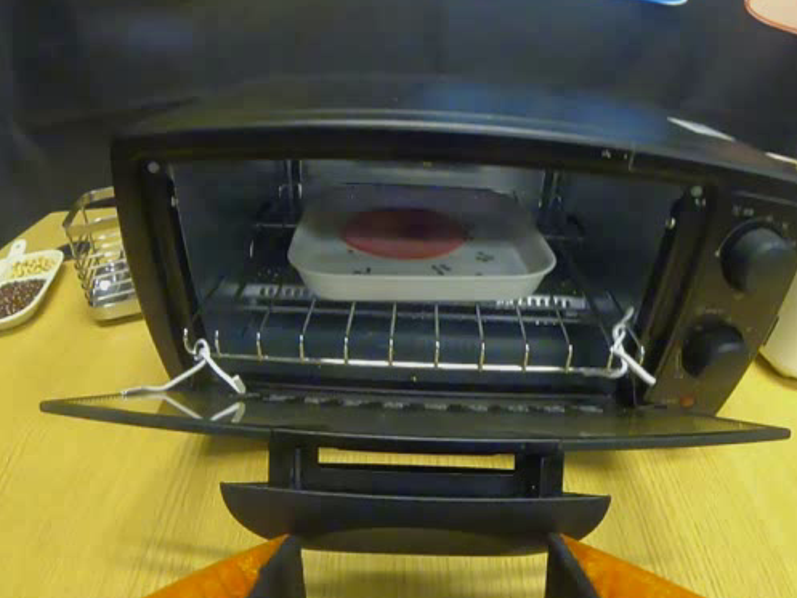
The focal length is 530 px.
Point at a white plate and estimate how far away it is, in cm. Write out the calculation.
Location: (497, 265)
Endpoints: (291, 241), (549, 245)
Size in the image = sqrt((549 - 291)**2 + (245 - 241)**2) = 258 px
Actual size ~ 15.0 cm
Depth = focal length * actual size / size in the image = 530 * 15.0 / 258 = 30.8 cm
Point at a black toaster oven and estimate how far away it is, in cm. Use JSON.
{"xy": [441, 361], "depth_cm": 25.7}
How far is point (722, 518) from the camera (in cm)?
23.8
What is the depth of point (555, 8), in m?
0.521
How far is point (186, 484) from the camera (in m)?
0.243
